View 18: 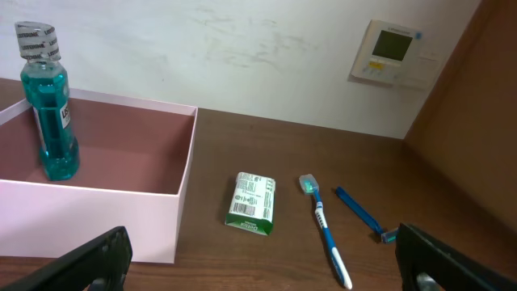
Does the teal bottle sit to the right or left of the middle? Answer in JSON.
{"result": "left"}
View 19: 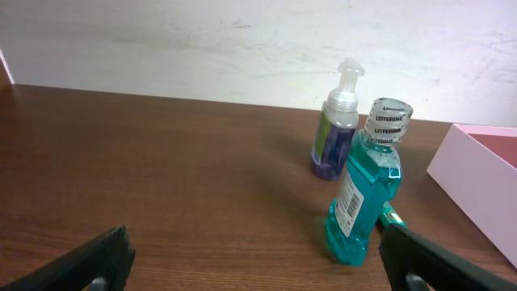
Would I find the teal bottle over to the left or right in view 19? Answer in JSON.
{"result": "right"}
